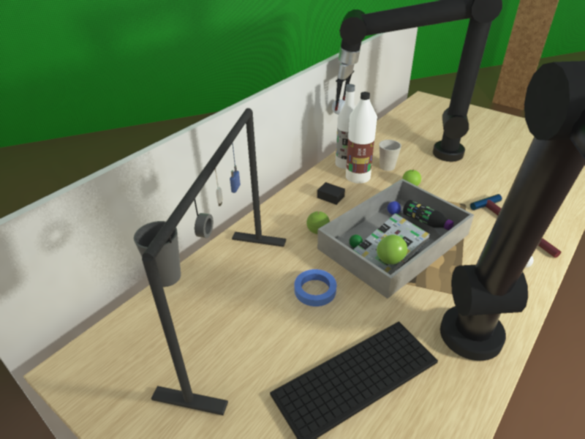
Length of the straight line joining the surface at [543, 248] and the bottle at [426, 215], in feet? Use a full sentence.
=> As the crow flies, the surface at [543, 248] to the bottle at [426, 215] is 1.1 feet.
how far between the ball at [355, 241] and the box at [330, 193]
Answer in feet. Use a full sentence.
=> Measured point to point, the ball at [355, 241] and the box at [330, 193] are 0.8 feet apart.
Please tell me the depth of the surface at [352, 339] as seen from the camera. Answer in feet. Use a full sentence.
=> The estimated depth of the surface at [352, 339] from the camera is 3.5 feet.
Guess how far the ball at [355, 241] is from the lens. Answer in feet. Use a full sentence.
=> From the viewpoint of this photo, the ball at [355, 241] is 4.2 feet away.
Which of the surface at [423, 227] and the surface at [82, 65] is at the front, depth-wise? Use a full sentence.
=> Of the surface at [423, 227] and the surface at [82, 65], the one in front from the camera's view is the surface at [423, 227].
